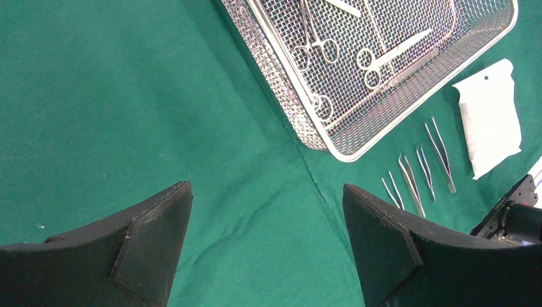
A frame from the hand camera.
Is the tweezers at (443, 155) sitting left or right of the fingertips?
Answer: right
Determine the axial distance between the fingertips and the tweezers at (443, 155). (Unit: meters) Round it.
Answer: 0.19
